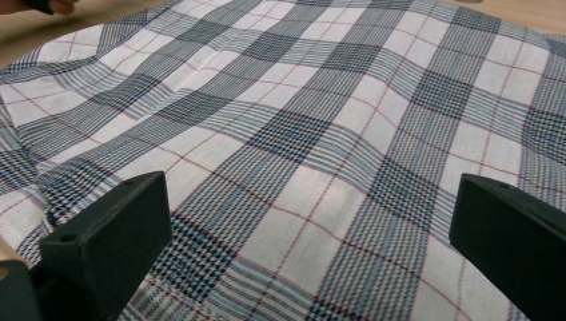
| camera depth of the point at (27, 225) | 15.1 centimetres |
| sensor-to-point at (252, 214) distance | 14.1 centimetres |
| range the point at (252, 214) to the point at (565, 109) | 23.0 centimetres |
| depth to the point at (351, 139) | 17.8 centimetres |
